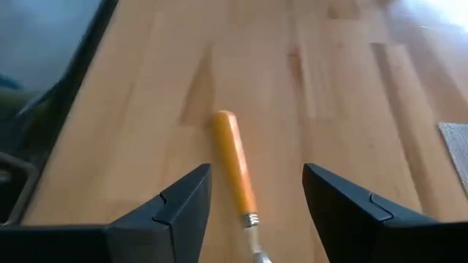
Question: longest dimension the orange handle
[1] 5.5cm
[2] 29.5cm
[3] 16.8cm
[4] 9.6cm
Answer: 4

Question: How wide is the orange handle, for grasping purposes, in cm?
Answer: 1.9cm

